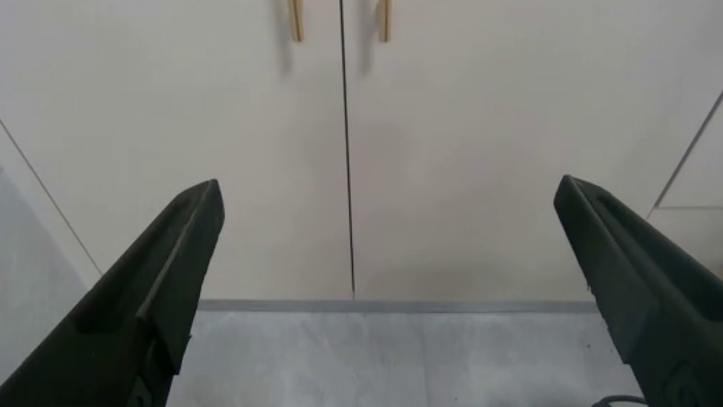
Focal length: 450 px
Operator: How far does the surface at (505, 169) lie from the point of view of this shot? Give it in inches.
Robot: 22.2 in
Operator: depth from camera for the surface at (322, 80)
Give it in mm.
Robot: 486 mm
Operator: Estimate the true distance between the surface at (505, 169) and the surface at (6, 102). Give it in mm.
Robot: 598 mm
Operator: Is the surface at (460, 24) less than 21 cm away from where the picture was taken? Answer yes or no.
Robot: no
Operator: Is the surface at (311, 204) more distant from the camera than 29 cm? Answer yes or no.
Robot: yes
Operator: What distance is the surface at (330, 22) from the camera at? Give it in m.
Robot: 0.444 m
